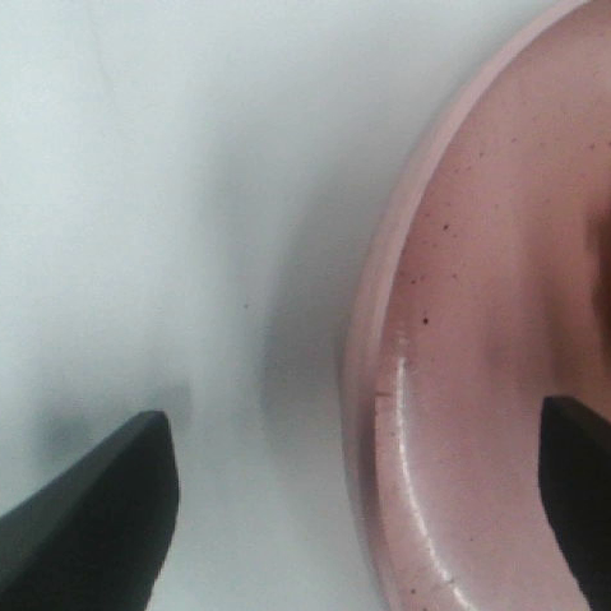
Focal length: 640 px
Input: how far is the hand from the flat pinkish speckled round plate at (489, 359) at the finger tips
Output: roughly 57 millimeters
